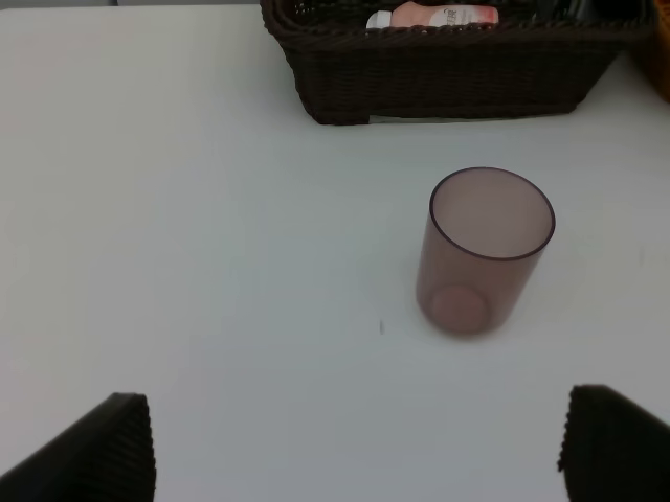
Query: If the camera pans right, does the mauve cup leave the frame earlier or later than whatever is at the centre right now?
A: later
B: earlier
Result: A
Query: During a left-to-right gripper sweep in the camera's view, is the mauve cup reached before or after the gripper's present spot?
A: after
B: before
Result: A
